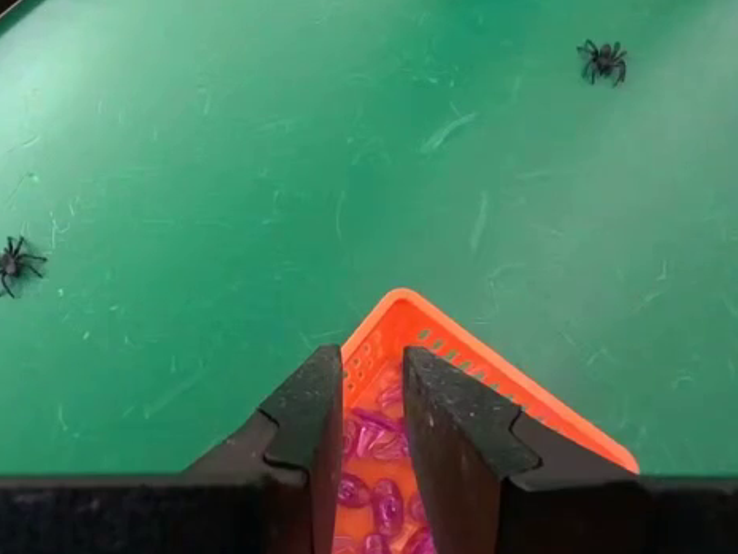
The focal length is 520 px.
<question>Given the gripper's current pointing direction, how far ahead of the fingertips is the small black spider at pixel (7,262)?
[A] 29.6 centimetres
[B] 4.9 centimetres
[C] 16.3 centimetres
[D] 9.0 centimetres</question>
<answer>C</answer>
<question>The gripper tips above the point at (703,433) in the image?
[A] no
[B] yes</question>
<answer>B</answer>
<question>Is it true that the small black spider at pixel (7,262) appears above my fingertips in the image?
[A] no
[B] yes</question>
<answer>B</answer>
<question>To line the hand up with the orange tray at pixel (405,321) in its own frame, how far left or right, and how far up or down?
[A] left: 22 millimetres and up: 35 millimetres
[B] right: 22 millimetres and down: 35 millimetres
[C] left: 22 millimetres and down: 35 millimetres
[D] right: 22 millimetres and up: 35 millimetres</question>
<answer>B</answer>
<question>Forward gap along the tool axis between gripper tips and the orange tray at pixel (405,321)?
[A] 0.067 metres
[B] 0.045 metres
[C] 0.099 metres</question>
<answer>C</answer>
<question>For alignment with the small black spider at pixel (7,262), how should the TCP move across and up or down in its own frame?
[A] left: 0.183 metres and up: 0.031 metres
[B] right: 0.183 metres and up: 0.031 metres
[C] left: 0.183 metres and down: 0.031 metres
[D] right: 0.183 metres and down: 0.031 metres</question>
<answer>C</answer>
